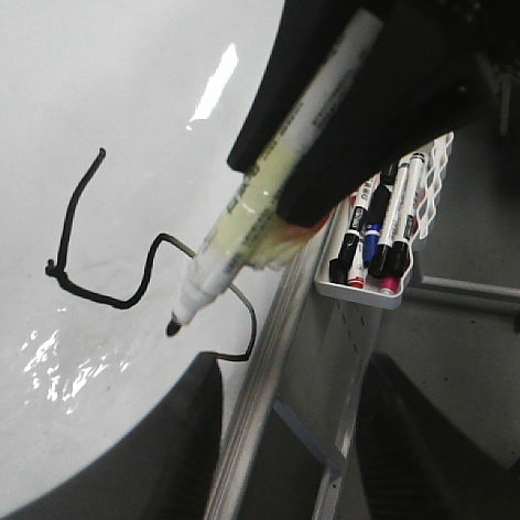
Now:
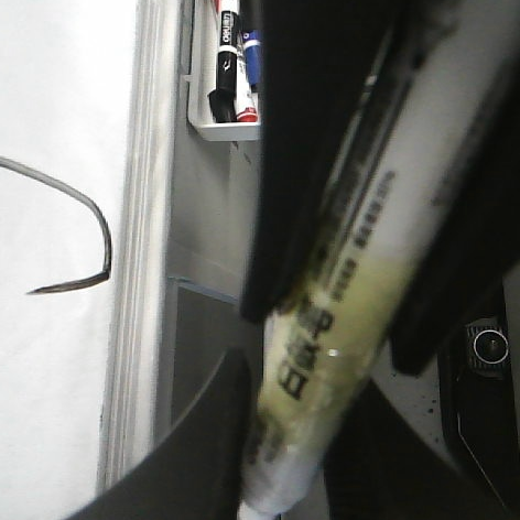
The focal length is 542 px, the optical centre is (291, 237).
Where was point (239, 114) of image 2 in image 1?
[350, 280]
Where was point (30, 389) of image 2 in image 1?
hidden
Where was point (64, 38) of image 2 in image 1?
hidden
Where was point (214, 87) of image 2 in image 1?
[336, 256]
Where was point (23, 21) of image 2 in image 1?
hidden
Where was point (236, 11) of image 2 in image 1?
[366, 208]
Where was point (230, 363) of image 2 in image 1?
on the gripper
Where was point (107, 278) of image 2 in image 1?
[246, 360]
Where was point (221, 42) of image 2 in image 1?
[350, 227]
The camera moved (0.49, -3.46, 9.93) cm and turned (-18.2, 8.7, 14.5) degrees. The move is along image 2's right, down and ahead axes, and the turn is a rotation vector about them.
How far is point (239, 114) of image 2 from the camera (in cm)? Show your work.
Same point in image 1: (350, 280)
Lens distortion: small
Corrected for the turn = (350, 280) rotated by (18.2, -8.7, -14.5) degrees = (255, 101)
Shift in x = 255 − 239 = 16 px
Pixels from centre = 255 − 291 = -36 px
Depth = (focal length × move right − pixels from centre × move ahead) / shift = (542 × 0.49 − (-36) × 9.93) / 16 = (265.58 − (-357.48)) / 16 = 623.06 / 16 = 38.9 cm
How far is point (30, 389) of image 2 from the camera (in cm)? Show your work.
Same point in image 1: hidden, so can't triangulate
Depth by eye ≈ 19.2 cm
